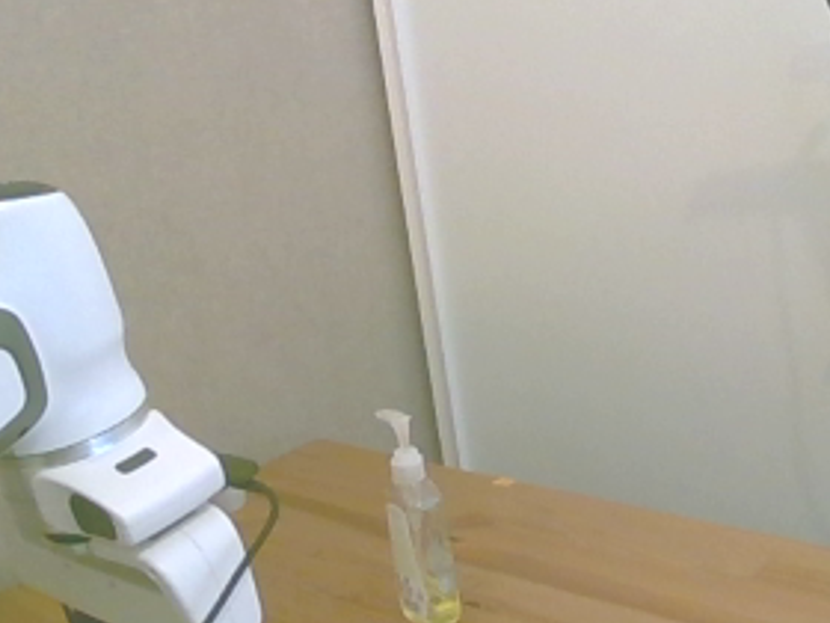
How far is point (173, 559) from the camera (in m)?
0.585
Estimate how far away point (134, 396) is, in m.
0.623
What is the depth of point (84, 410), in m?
0.599
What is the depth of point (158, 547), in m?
0.586
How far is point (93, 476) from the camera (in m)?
0.596
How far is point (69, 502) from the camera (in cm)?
59.5
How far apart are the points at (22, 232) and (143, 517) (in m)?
0.151
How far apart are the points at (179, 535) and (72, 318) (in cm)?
12.1
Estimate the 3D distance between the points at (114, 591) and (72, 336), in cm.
15.3
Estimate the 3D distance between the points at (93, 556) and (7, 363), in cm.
15.2
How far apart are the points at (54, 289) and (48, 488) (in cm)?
10.3
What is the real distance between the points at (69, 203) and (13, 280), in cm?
5.5
